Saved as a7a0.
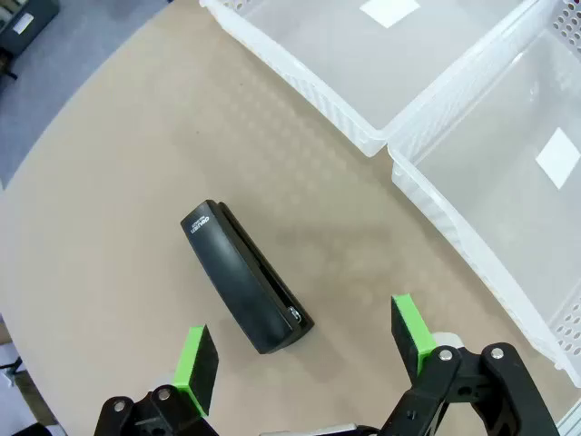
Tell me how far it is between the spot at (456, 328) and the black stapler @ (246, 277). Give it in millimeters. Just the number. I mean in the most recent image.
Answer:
163
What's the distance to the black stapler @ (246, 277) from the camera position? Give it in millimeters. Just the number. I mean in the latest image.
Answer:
204
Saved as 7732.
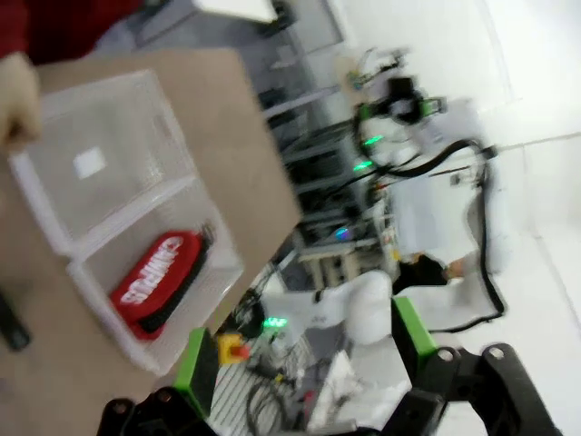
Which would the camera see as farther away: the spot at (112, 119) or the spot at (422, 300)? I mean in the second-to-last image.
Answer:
spot at (112, 119)
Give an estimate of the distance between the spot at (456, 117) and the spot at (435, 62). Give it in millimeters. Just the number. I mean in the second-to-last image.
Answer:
55
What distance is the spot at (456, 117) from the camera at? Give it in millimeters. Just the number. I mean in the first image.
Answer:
236
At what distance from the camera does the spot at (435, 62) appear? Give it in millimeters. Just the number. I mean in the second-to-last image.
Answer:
243
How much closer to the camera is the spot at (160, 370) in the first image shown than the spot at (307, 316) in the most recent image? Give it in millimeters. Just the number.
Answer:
685
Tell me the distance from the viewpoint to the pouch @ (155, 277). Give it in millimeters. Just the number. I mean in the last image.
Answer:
486
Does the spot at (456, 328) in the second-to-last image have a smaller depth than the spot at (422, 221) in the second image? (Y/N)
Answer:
Y
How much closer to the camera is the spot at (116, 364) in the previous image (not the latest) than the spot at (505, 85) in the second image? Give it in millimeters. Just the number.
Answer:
2700
